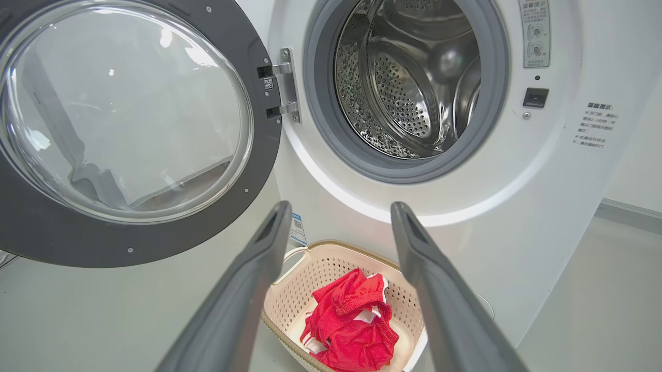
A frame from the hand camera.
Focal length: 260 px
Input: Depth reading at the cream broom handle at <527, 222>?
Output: no cream broom handle in view
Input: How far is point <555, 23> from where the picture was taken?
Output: 23.4 centimetres
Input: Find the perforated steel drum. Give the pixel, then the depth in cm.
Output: <408, 93>, 70.8 centimetres
